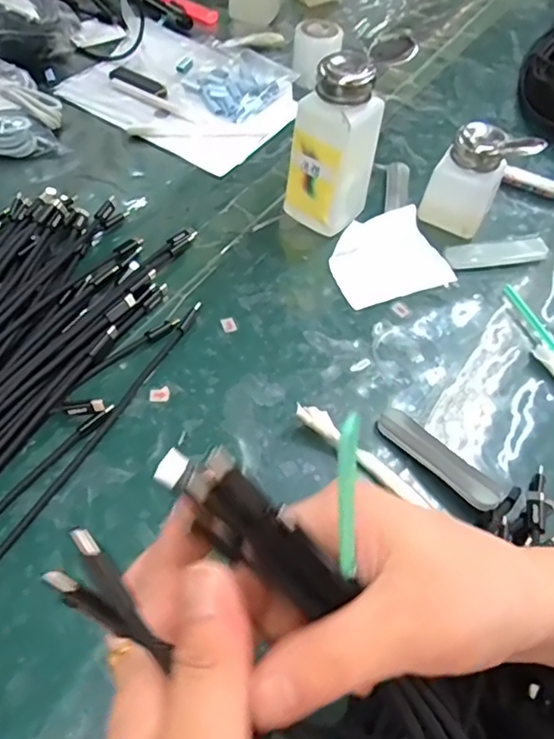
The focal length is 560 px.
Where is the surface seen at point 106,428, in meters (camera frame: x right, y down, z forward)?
(-0.106, 0.037, 0.349)

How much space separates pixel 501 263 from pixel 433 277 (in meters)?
0.057

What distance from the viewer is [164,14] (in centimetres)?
66.5

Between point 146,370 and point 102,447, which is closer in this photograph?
point 102,447

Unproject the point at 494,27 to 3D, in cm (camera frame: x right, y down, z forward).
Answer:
(28.2, -44.2, 72.7)

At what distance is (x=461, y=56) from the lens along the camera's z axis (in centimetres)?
66.7

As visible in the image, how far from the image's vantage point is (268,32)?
25.65 inches

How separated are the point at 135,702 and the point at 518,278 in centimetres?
41.4

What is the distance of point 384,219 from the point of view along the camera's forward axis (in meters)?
0.477

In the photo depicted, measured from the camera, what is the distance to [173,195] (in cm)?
49.7

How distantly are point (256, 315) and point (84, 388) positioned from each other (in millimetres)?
131

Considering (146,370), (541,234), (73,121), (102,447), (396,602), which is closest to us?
(396,602)

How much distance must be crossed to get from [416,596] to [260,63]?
0.574 m

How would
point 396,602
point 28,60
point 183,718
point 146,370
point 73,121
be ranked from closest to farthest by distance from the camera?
1. point 183,718
2. point 396,602
3. point 146,370
4. point 73,121
5. point 28,60

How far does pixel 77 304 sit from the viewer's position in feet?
1.305

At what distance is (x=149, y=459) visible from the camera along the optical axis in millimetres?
340

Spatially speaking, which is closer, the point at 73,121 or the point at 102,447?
the point at 102,447

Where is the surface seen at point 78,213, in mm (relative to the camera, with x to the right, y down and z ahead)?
(-159, -124, 449)

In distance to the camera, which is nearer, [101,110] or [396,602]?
[396,602]

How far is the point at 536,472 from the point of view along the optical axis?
0.351 meters

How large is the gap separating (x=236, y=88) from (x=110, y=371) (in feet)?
1.163

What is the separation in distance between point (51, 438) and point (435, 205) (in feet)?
1.148

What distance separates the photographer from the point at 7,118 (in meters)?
0.493
